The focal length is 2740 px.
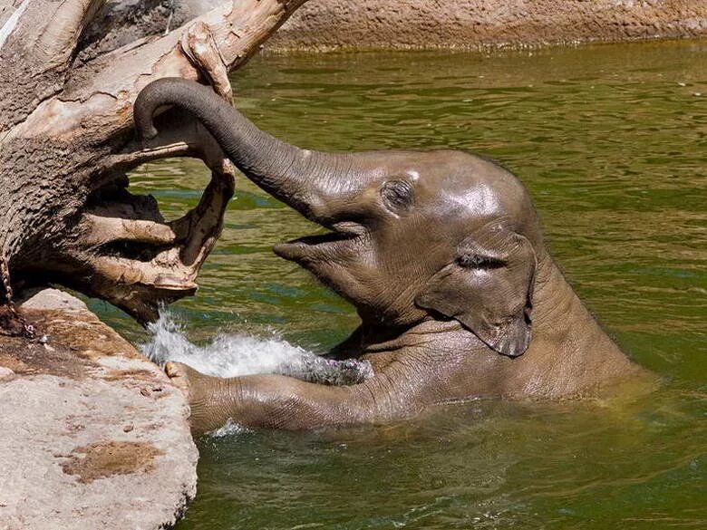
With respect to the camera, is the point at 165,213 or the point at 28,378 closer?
the point at 28,378

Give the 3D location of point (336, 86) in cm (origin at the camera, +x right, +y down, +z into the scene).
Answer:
(-19, -197, 3027)

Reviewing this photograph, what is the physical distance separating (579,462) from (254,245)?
23.2 feet

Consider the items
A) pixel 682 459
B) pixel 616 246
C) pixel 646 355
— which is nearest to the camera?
pixel 682 459

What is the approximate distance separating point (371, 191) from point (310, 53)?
21.8 meters

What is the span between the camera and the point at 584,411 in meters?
13.3

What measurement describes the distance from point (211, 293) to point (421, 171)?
433cm

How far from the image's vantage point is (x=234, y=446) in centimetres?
1212

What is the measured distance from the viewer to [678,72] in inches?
1216

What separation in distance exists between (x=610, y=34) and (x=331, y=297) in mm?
17993

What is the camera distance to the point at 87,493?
29.5 feet

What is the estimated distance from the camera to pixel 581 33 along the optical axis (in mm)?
34687

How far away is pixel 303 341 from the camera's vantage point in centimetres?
1555

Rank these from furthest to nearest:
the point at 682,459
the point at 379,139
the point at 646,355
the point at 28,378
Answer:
1. the point at 379,139
2. the point at 646,355
3. the point at 682,459
4. the point at 28,378

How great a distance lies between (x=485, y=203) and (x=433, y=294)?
0.58m

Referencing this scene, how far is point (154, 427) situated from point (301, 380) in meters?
2.42

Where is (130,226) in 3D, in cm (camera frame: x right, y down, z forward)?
(-105, -18, 1289)

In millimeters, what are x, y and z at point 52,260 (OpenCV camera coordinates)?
(-1389, -21, 12633)

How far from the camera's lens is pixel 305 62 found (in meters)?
33.5

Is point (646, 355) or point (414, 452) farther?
point (646, 355)

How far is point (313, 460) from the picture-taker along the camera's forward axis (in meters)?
12.0

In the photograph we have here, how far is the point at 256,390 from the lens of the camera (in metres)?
12.1

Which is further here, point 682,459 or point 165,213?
point 165,213
